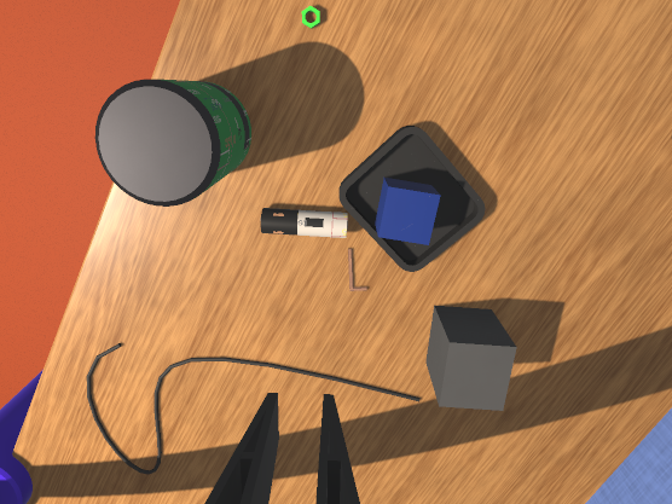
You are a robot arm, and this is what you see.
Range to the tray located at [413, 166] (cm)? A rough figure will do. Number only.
39
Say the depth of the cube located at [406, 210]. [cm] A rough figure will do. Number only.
36
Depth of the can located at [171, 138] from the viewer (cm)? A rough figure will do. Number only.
28
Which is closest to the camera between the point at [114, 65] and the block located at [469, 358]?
block located at [469, 358]
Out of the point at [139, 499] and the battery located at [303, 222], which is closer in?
battery located at [303, 222]
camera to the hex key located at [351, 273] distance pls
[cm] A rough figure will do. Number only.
42
